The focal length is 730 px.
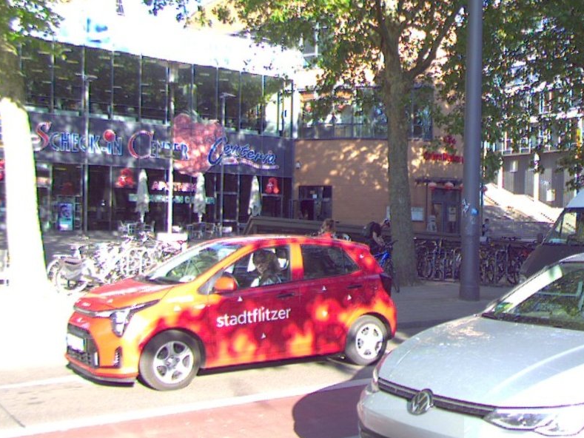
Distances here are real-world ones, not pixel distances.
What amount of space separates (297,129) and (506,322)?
43248 mm

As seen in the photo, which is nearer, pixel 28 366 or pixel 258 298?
pixel 258 298

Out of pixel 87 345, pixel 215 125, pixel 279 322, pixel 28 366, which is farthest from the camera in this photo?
pixel 215 125

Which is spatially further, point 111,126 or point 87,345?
point 111,126

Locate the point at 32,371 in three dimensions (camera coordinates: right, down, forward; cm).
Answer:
(-270, 155, 826)

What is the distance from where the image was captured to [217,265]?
7.69m

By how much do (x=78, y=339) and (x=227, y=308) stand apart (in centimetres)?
149

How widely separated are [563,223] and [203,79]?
40264 mm

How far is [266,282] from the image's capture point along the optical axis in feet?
26.1

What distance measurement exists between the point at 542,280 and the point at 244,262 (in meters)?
3.52

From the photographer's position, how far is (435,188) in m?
51.3

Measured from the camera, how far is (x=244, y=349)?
7.74 meters

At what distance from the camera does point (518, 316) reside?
4.56 m

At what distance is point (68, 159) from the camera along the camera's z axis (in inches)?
1602

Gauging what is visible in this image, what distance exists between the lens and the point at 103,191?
146 ft

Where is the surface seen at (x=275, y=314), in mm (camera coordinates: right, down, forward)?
(-155, 984, 7910)

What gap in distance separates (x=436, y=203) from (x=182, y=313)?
4385 centimetres

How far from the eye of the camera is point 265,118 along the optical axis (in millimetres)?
48822

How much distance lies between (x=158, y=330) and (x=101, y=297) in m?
0.77

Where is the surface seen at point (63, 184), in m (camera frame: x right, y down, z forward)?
(-11.71, -1.69, 40.61)

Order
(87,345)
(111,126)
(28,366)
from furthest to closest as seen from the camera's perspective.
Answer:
(111,126)
(28,366)
(87,345)

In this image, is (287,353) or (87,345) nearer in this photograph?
(87,345)

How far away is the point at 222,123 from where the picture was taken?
52694 millimetres
